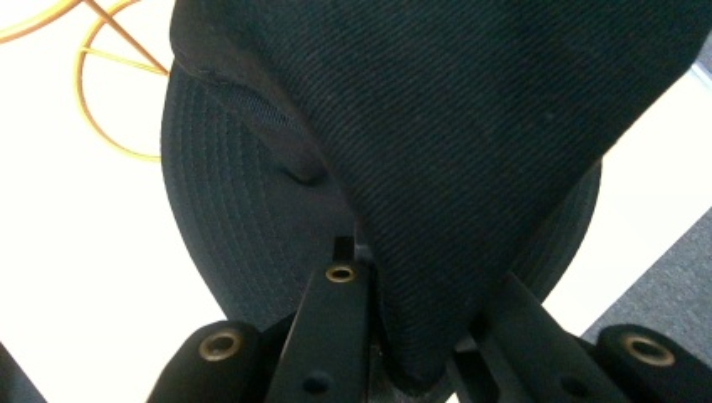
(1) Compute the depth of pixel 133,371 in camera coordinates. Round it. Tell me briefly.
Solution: 30 centimeters or so.
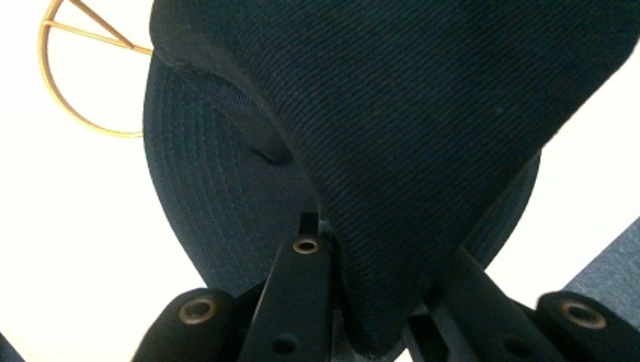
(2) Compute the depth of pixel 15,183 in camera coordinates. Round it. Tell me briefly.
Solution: 28 centimeters or so.
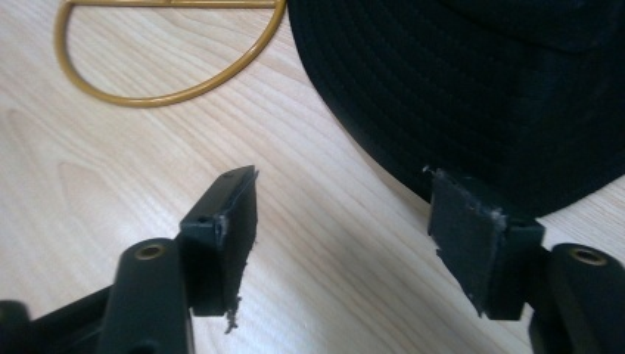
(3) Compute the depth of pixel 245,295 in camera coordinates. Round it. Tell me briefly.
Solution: 15 centimeters or so.
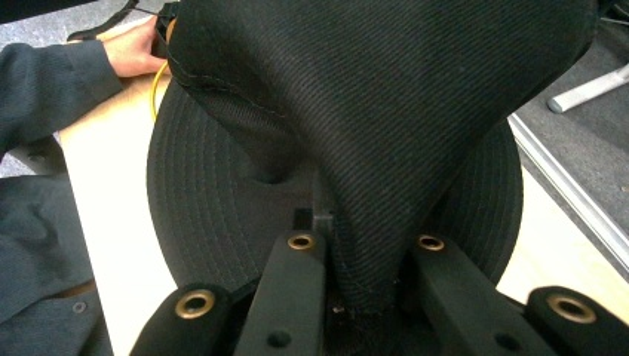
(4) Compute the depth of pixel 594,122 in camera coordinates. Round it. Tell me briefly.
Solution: 130 centimeters or so.
